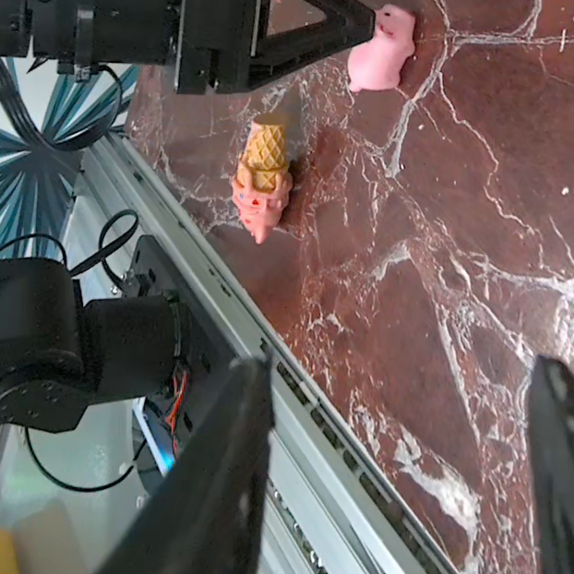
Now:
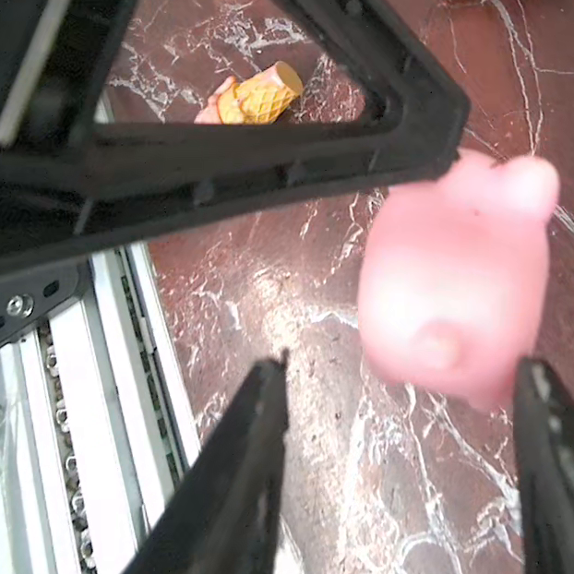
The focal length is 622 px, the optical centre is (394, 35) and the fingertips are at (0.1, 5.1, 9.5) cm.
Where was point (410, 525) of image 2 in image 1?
[513, 379]
